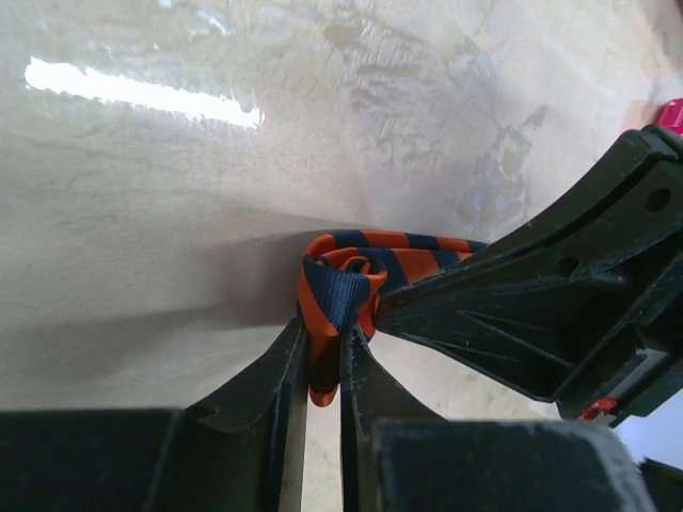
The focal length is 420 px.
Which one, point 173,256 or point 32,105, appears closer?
point 32,105

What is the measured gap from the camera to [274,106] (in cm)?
15.5

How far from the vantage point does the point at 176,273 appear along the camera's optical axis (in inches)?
5.70

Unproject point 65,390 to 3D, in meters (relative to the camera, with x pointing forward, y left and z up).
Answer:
(0.130, 0.089, -0.041)

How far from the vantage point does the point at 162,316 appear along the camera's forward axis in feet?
0.476

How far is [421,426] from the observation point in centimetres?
3.3

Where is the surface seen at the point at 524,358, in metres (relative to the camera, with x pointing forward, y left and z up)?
(0.175, -0.075, -0.042)

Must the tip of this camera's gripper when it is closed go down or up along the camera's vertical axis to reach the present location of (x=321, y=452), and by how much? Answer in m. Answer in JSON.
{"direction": "down", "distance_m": 0.078}

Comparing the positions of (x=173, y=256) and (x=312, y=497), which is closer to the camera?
(x=173, y=256)

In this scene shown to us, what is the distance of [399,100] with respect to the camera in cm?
19.6

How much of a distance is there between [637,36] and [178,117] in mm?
430

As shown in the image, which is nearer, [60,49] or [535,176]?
[60,49]

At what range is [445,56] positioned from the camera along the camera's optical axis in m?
0.210

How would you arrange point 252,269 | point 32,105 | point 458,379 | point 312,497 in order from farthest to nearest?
point 458,379, point 312,497, point 252,269, point 32,105

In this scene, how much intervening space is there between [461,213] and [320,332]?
156 millimetres

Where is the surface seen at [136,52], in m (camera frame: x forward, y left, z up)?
(0.121, 0.062, 0.061)

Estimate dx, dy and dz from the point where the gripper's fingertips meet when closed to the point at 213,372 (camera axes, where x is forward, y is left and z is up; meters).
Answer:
(0.016, 0.045, -0.021)

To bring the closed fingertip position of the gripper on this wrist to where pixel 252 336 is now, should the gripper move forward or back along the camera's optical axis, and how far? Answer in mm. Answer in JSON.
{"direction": "forward", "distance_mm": 24}

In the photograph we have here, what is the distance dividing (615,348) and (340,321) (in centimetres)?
9.8

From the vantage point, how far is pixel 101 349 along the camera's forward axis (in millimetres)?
134

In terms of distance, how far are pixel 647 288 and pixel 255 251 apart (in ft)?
0.446

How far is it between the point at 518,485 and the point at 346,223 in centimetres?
16.6

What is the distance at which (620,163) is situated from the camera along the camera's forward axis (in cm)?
14.4

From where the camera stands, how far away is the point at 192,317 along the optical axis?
15.3 centimetres

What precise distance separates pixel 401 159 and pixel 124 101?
12.6cm

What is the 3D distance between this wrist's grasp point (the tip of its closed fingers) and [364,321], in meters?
0.031

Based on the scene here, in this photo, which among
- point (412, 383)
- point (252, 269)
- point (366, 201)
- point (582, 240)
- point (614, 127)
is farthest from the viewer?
point (614, 127)
